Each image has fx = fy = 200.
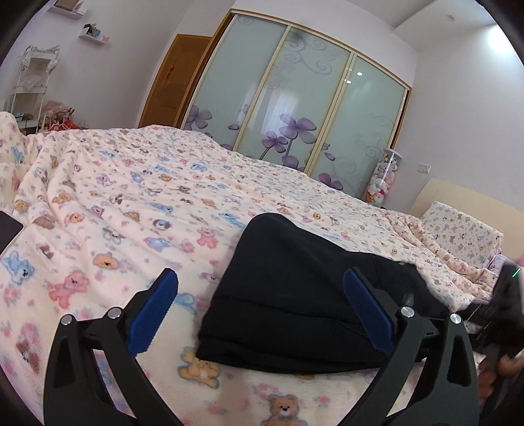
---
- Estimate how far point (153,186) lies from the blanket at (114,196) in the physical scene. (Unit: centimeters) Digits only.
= 10.2
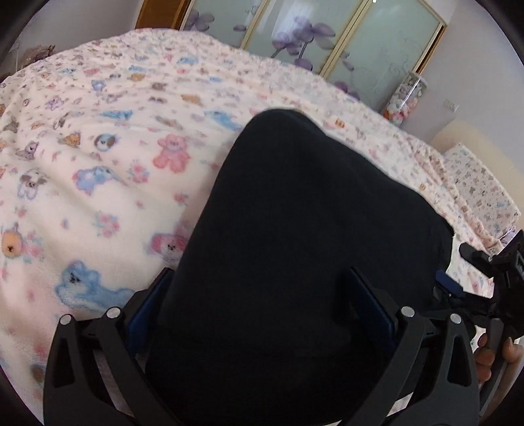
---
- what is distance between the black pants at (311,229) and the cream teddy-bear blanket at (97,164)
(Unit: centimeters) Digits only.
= 16.0
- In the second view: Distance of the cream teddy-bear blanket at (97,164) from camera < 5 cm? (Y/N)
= N
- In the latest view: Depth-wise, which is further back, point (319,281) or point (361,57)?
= point (361,57)
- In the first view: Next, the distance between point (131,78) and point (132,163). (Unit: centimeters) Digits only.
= 274.1
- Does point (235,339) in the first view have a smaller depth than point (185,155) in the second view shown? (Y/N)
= Y
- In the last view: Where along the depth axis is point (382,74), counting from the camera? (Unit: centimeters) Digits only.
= 143.9
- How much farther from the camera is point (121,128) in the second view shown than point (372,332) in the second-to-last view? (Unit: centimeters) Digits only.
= 6.8
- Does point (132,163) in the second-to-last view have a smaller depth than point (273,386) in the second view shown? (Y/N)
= N
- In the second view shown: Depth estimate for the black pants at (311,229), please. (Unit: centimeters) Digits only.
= 10.7
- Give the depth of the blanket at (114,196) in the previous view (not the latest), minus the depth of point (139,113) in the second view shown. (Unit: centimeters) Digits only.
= 10.4
